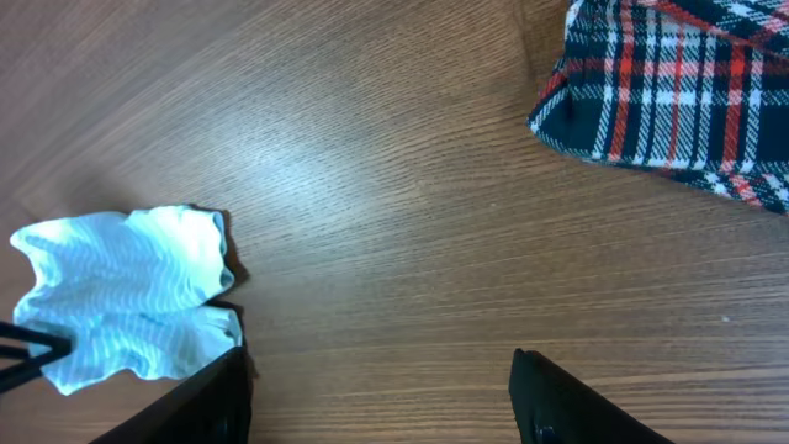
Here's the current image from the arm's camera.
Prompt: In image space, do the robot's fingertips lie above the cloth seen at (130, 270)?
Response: No

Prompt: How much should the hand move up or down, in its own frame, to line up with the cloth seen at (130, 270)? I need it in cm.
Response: Down: 10.9 centimeters

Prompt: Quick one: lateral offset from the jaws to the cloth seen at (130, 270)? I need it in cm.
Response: Left: 22.5 centimeters

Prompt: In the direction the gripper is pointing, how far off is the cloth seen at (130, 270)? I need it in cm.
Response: 21.8 centimeters

